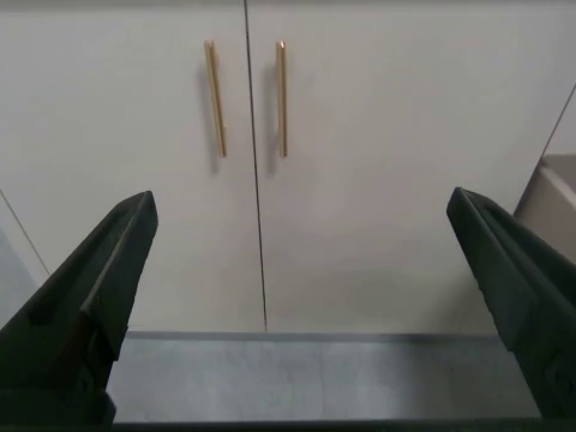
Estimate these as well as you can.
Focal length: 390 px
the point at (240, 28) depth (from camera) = 45.8cm.
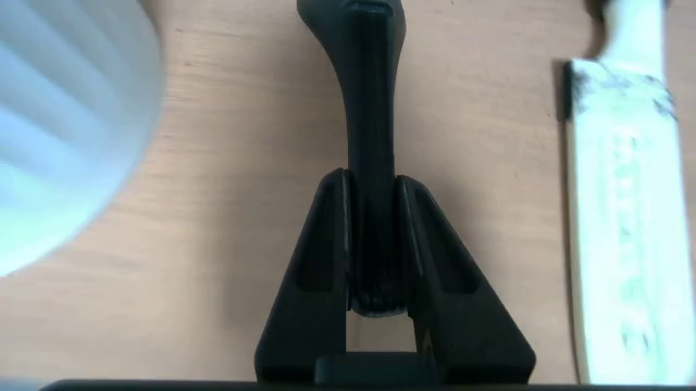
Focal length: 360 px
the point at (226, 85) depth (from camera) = 18.8cm.
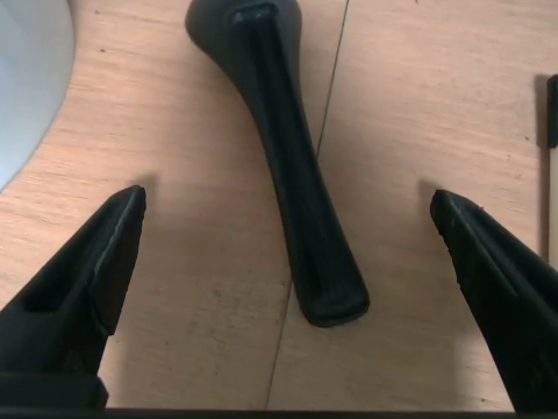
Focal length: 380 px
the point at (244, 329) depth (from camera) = 13.4cm.
